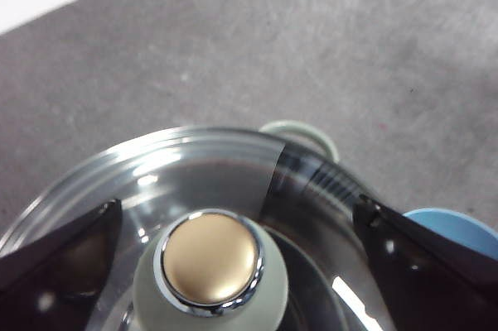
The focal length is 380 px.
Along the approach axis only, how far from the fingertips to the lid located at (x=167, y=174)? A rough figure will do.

Approx. 12 centimetres.

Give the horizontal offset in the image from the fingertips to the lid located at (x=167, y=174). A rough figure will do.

Probably 5 centimetres to the left.

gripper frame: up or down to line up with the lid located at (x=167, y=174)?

You'd move down.

